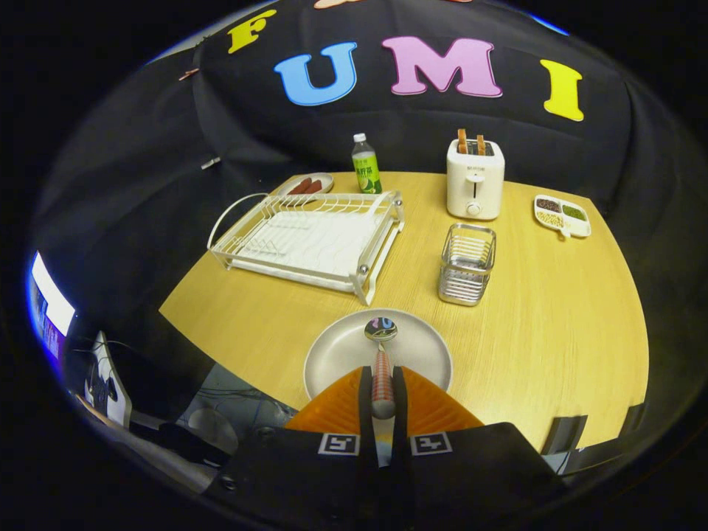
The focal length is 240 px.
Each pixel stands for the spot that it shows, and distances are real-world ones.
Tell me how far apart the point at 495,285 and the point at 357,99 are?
750mm

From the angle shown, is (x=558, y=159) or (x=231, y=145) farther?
(x=231, y=145)

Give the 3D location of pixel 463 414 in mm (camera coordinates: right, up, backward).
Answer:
(44, -73, -76)

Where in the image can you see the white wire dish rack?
(309, 240)

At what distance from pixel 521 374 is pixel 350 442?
0.284 meters

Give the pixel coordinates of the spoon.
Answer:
(380,347)

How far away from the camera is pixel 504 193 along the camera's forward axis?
52.3cm

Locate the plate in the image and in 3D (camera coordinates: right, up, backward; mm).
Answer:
[349,354], at (-9, -138, -310)

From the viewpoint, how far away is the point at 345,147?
2.555 feet

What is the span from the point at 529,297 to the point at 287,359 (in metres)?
0.396

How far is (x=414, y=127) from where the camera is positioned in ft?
2.078

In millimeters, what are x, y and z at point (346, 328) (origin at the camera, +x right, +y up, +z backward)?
(-12, -103, -334)

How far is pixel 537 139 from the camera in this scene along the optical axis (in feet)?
1.593

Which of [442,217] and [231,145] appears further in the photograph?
[231,145]

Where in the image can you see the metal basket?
(467, 264)

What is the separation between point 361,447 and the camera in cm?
5.9

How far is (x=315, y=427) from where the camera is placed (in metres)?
0.074

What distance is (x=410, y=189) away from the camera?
61.7 centimetres

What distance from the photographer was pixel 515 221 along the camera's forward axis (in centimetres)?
43.7

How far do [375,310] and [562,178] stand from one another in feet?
2.663

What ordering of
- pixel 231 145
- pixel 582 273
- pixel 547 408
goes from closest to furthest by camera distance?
pixel 547 408 < pixel 582 273 < pixel 231 145
